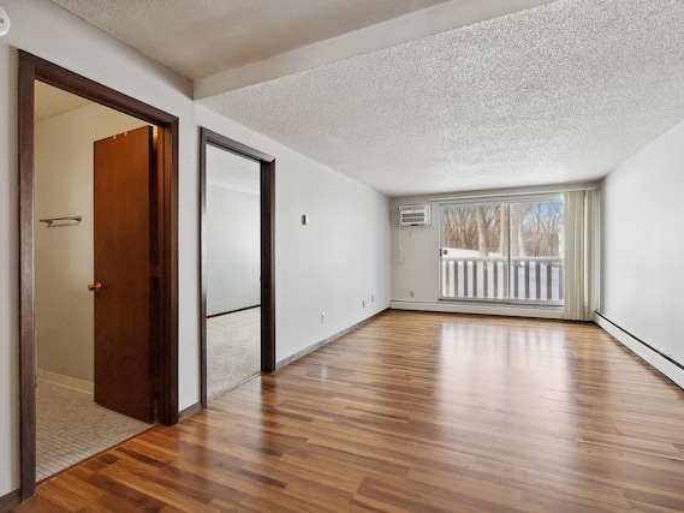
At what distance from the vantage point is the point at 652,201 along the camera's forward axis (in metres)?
3.10

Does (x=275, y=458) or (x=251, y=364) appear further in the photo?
(x=251, y=364)

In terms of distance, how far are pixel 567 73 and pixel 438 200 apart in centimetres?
406

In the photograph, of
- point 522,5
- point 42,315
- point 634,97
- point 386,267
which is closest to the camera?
point 522,5

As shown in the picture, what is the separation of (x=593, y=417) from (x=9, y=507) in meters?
3.18

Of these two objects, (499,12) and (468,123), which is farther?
(468,123)

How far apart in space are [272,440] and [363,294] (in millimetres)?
3348

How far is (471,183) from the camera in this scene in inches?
196

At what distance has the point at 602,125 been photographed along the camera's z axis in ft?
8.89

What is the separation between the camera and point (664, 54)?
171 cm

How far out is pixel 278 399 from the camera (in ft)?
8.48

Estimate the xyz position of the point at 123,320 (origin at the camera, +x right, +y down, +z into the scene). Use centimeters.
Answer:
(-151, 44, 237)

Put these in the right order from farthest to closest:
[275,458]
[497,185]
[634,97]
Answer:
1. [497,185]
2. [634,97]
3. [275,458]

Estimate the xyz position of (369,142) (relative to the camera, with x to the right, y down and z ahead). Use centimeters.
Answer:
(28, -112, 323)

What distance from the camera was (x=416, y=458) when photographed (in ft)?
5.81

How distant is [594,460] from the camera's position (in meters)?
1.68

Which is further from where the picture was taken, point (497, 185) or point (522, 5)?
point (497, 185)

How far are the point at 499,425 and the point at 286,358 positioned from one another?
6.73 ft

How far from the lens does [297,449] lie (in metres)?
1.90

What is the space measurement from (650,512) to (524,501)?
0.49 meters

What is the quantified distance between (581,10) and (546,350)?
10.9ft

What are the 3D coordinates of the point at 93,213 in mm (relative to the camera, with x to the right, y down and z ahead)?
(-1940, -339, 2688)

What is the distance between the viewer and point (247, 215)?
7048 mm
